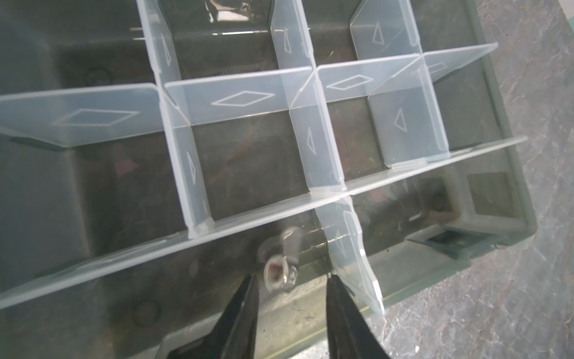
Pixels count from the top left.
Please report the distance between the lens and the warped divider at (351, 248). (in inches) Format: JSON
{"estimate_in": 4.4}
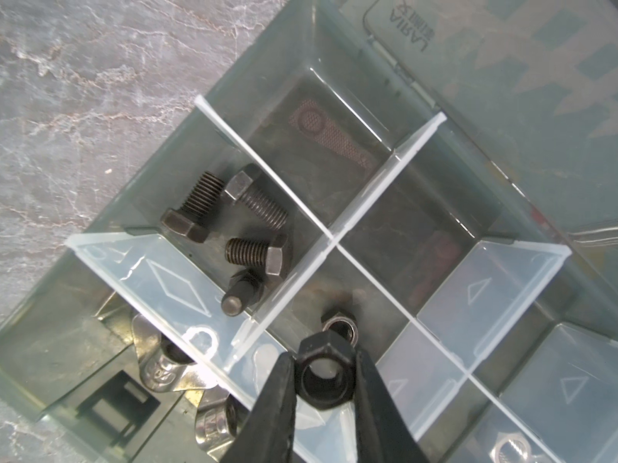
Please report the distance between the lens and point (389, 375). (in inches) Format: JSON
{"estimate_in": 5.5}
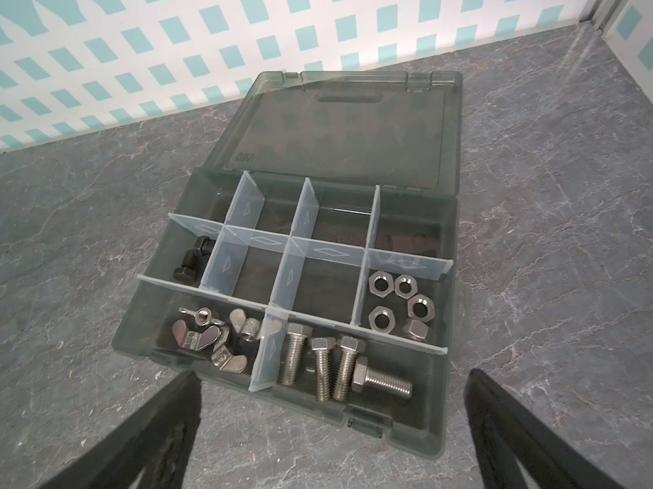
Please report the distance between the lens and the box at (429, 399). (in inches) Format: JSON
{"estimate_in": 9.4}
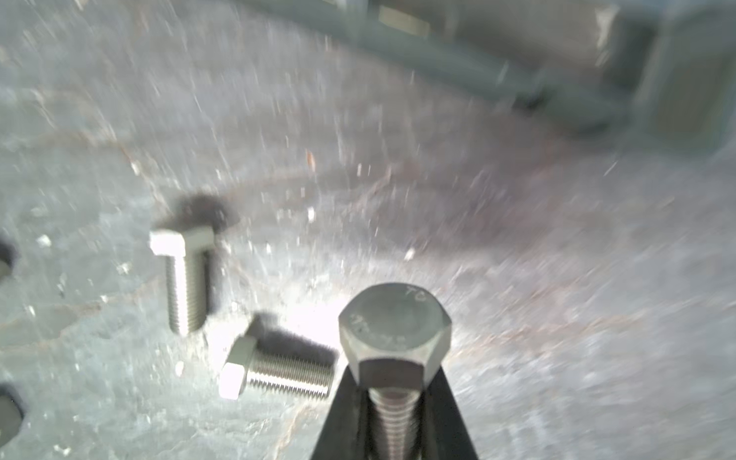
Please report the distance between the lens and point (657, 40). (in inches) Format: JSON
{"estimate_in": 5.6}
